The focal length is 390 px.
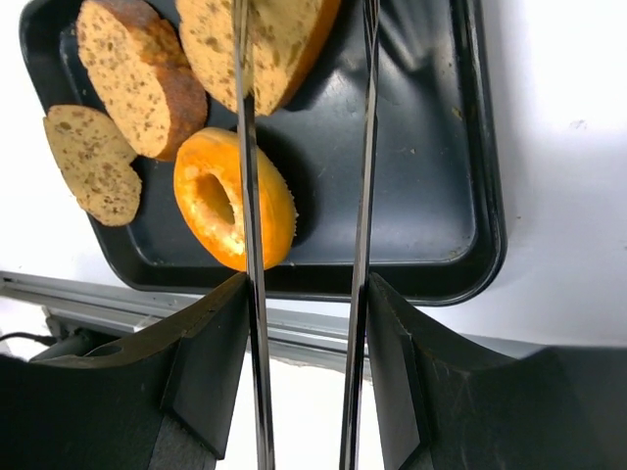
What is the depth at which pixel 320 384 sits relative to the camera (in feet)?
0.989

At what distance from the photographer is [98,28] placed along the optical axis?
0.258m

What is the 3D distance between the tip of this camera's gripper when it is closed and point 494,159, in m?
0.099

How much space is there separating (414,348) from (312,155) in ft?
0.584

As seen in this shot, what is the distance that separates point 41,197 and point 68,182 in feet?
0.497

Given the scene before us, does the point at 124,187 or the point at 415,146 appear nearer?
the point at 415,146

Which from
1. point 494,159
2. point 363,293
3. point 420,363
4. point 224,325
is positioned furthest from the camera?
point 494,159

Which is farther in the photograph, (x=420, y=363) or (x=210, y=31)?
(x=210, y=31)

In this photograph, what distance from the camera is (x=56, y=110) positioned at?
11.00 inches

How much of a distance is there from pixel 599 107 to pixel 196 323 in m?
0.181

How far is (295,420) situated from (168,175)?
235 mm

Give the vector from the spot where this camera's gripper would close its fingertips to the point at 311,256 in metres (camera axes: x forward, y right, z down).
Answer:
(0.118, -0.002, -0.003)

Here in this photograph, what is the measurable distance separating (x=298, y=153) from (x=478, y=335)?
15.6cm

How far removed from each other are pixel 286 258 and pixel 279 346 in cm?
9.0

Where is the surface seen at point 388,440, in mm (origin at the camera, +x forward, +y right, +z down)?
(95, 16, 52)

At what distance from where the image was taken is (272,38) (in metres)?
0.195

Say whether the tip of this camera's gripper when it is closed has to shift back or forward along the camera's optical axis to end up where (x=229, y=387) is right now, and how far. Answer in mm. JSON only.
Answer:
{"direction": "back", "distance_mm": 33}

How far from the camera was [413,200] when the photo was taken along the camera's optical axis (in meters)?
0.218

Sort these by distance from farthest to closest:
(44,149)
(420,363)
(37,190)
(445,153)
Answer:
(37,190), (44,149), (445,153), (420,363)

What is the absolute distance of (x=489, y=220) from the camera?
0.600 ft

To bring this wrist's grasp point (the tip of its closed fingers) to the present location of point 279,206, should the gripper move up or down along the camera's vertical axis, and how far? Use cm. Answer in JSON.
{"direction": "up", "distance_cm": 3.5}

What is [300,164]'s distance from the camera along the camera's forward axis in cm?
24.5

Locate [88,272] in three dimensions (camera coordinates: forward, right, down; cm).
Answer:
(43.6, -26.7, 4.6)

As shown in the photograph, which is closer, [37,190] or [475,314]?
[475,314]

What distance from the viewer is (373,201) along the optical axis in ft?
0.753

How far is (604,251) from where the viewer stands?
0.594 ft

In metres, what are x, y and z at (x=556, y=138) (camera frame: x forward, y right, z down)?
(0.174, 0.107, -0.043)
